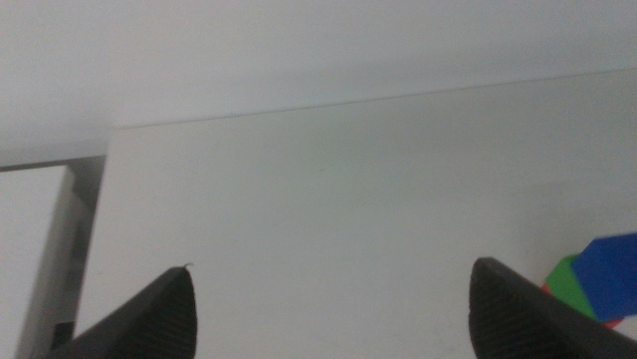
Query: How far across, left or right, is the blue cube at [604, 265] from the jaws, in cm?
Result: Right by 21.7 centimeters.
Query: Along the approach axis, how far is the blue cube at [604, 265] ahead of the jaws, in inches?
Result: 7.8 inches.
